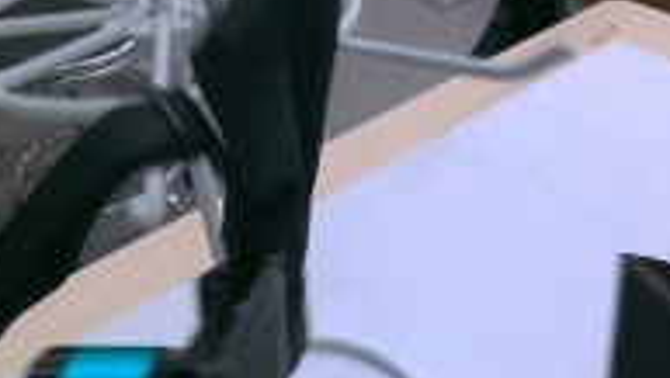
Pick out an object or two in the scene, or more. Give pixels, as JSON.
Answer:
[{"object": "black strap", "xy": [269, 123]}]

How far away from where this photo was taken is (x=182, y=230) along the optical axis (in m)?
0.471

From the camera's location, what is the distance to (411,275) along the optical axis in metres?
0.405

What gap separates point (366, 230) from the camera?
438mm

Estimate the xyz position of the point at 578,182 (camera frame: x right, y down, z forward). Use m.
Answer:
(0.150, -0.004, 0.462)

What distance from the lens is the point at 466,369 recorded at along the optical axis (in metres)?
0.351

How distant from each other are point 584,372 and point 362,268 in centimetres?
13.1

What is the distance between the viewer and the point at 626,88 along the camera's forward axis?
544mm

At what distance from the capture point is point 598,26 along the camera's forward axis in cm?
66.2

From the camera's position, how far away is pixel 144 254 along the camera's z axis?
0.453m

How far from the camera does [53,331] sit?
0.401m

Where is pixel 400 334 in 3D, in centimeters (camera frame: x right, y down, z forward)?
(3.3, 7.3, 37.2)
